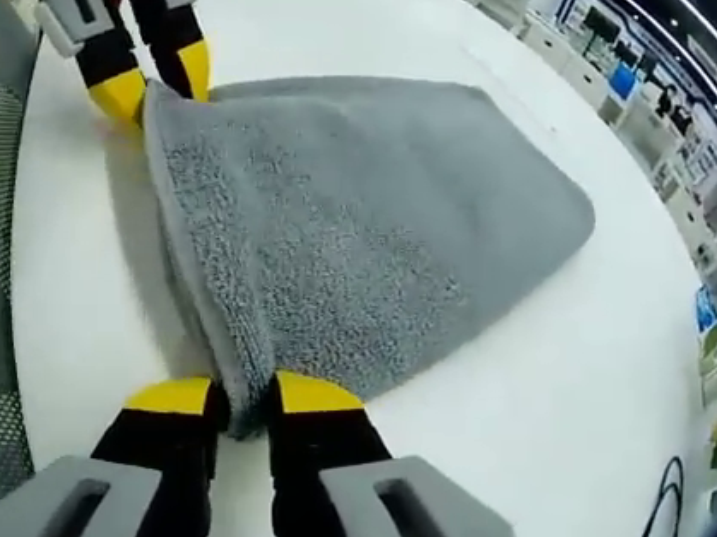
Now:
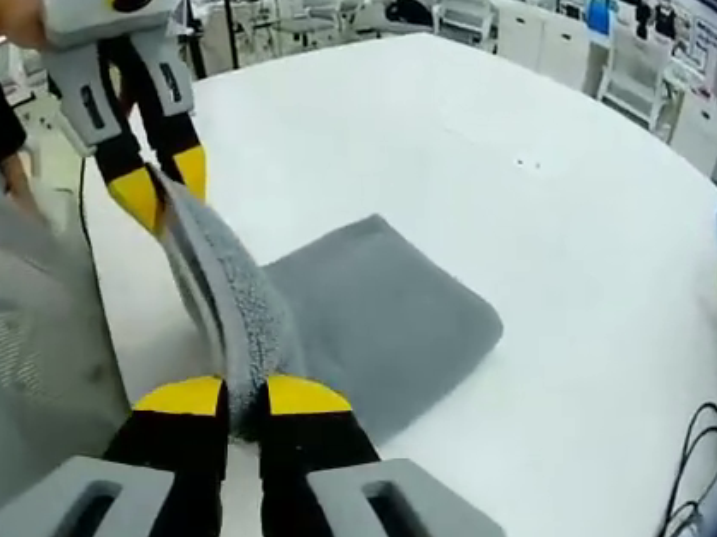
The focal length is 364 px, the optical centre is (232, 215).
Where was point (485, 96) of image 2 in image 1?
[517, 66]
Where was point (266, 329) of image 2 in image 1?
moved
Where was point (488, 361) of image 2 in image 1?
[532, 304]
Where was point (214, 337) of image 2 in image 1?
moved
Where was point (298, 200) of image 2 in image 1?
[319, 46]
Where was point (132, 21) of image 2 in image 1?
moved
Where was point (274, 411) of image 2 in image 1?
on the gripper
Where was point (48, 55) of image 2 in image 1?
moved
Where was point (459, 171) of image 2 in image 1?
[495, 102]
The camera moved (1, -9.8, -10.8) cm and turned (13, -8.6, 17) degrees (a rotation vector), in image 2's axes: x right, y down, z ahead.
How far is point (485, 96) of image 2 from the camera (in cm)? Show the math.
Same point in image 1: (517, 66)
Lens distortion: too large to triangulate
Depth ≈ 61.2 cm
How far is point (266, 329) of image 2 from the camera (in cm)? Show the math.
Same point in image 1: it moved, so can't triangulate
Depth ≈ 12.5 cm
